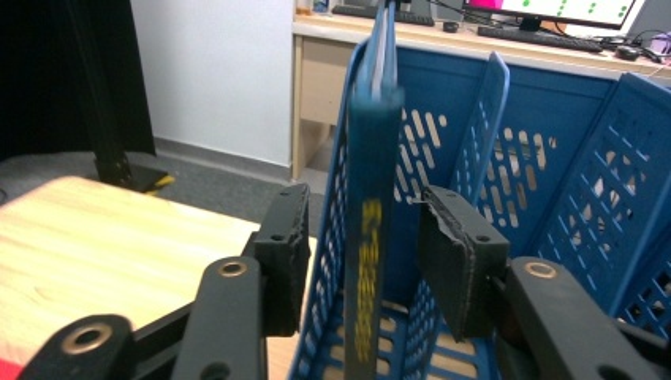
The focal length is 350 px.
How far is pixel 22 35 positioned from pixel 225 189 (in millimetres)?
877

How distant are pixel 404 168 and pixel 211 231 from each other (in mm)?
286

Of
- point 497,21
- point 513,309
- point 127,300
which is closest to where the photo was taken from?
point 513,309

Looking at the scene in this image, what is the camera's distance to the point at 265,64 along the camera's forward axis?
141.4 cm

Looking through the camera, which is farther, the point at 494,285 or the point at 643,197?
the point at 643,197

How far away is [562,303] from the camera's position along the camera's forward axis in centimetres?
5.8

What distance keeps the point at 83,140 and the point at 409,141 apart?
162.7cm

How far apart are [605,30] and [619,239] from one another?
166.9 cm

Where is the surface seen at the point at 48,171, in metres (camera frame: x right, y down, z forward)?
(-1.298, -0.083, 1.546)

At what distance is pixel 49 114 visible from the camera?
1.35m

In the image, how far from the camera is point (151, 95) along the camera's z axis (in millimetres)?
1654

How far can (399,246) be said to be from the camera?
34.2cm

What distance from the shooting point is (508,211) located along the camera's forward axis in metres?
0.29

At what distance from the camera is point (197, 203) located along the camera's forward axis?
4.844 ft

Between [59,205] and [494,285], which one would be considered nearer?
[494,285]

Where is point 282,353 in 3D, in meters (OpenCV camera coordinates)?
(-0.049, 0.156, 0.325)

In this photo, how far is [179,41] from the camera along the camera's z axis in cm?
146.3

